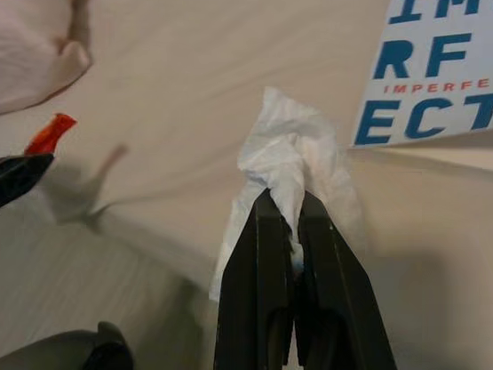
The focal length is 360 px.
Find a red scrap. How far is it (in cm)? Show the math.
Location: (51, 133)
Opposite edges: (35, 155), (67, 115)
Size in pixels = √((67 − 35)² + (155 − 115)²) = 51 px
Physical size ≈ 3.9 cm
Distance from the camera = focal length × physical size ÷ size in pixels = 360 × 3.9 ÷ 51 = 27.5 cm
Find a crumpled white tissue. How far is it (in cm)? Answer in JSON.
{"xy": [291, 156], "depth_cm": 10.8}
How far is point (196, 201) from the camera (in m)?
0.274
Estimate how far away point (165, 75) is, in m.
0.367
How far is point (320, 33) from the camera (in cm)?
32.8
